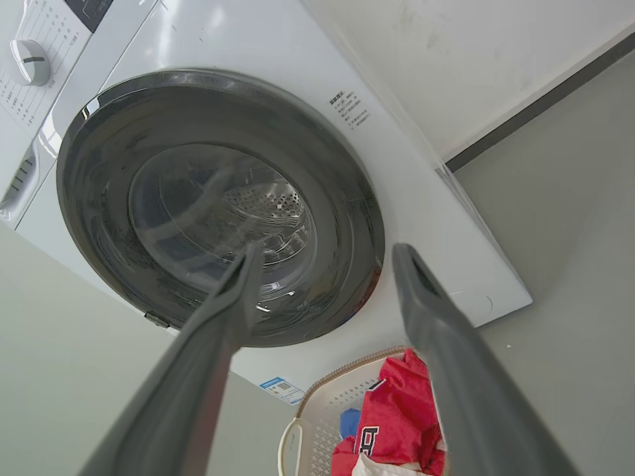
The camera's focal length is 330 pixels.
If you measured from the camera, how much farther would the point at x=624, y=205 be than the point at x=70, y=48? Answer: 0.201 m
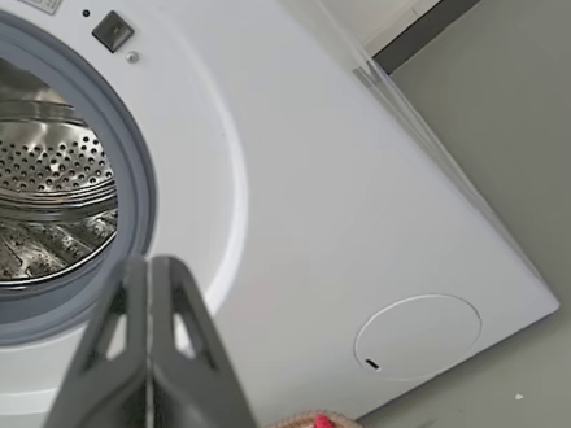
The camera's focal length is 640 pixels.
If you measured from the camera, how much farther would the point at x=123, y=165 be than the point at x=36, y=18? Answer: 0.070 m
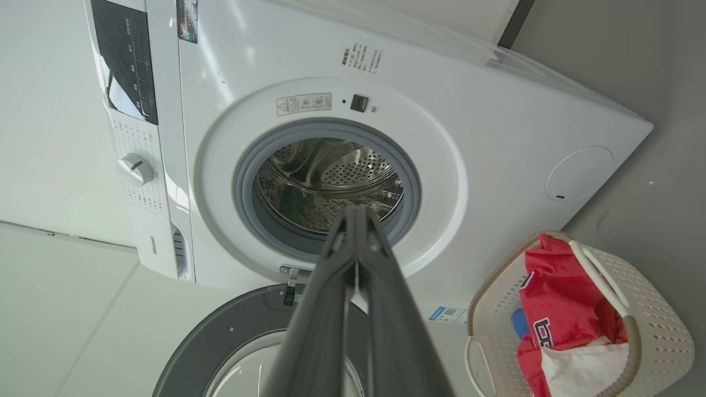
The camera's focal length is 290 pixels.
If you measured from the camera, how much farther would the point at x=106, y=251 be than the point at x=320, y=202? Answer: 0.560 m
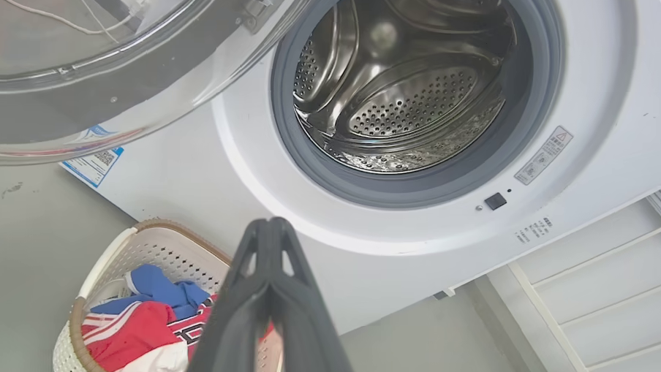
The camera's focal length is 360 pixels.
If you measured from the camera, how much farther would the point at x=602, y=245 be than the point at x=60, y=255? Answer: 1.135 m
